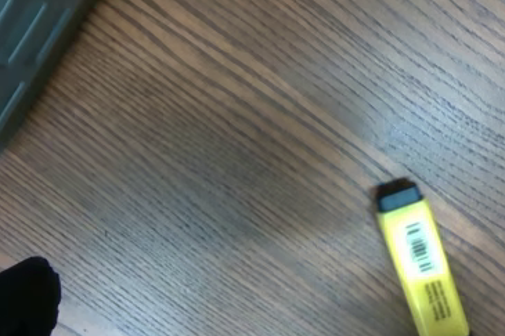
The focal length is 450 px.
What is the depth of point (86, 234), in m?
0.234
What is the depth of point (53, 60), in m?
0.206
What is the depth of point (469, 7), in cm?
22.2
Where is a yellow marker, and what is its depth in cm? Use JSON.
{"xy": [408, 226], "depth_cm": 21.8}
